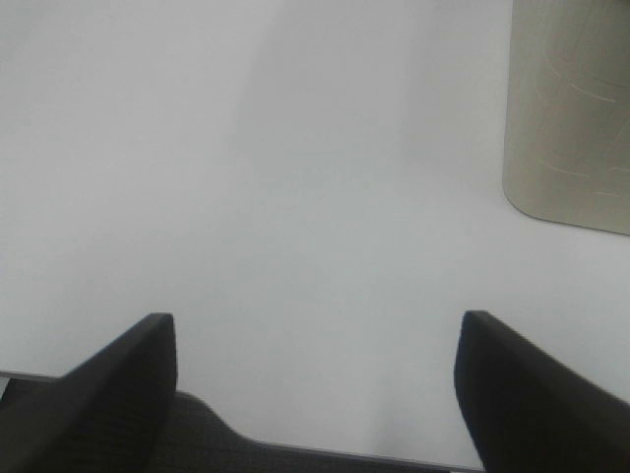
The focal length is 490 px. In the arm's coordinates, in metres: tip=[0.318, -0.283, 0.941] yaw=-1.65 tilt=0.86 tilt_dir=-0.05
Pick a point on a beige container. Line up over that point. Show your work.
Beige container: at (571, 107)
Going straight down, the gripper lands at: (316, 435)
Gap right in the picture ≈ 0.154 m
Gap up in the picture ≈ 0.171 m
Picture right, in the arm's axes = (cos(yaw), sin(yaw)) = (cos(-1.65), sin(-1.65)) = (-0.079, -0.997)
Picture up, in the arm's axes = (-sin(yaw), cos(yaw)) = (0.997, -0.079)
Move = gap right · picture right + gap up · picture up = 0.154 · (-0.079, -0.997) + 0.171 · (0.997, -0.079) = (0.158, -0.167) m
Target = tip + move = (0.318, -0.283) + (0.158, -0.167) = (0.476, -0.450) m
Distance to move = √(0.158² + (-0.167)²) = 0.230 m
Lined up before the move (within 0.02 m)? 0.230 ≥ 0.02, so no
